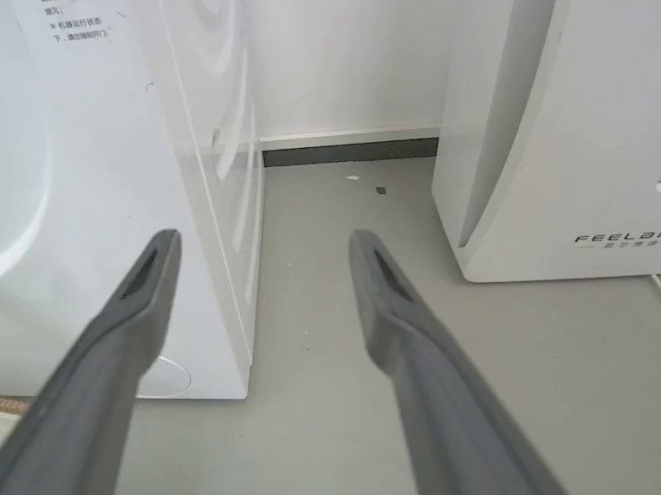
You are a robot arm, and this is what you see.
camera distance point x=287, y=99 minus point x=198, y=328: 0.37 m
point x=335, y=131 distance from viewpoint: 0.83 m
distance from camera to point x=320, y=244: 0.72 m
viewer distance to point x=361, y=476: 0.48 m
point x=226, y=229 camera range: 0.42 m
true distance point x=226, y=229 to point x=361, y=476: 0.30 m
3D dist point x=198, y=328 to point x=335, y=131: 0.54 m
